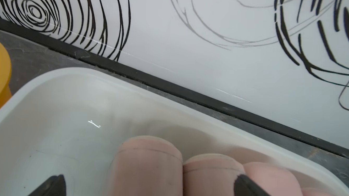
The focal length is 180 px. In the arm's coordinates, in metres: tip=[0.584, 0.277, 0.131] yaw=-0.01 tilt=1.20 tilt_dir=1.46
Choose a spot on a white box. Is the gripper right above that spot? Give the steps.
White box: at (72, 70)
Spot straight below the gripper: (140, 193)
Error right in the picture: about -0.069 m
Error up in the picture: about 0.093 m
Picture right, in the arm's axes = (cos(yaw), sin(yaw)) = (cos(-0.01), sin(-0.01)) = (1.000, -0.010)
Picture up, in the arm's axes = (-sin(yaw), cos(yaw)) = (0.010, 1.000)
Move = error right * picture right + error up * picture up = -0.069 * (1.000, -0.010) + 0.093 * (0.010, 1.000) = (-0.068, 0.094) m
New position = tip + move = (0.584, 0.277) + (-0.068, 0.094) = (0.516, 0.371) m
Distance to move = sqrt((-0.068)^2 + 0.094^2) = 0.116 m
Lined up (within 0.02 m)? 0.116 >= 0.02, so no
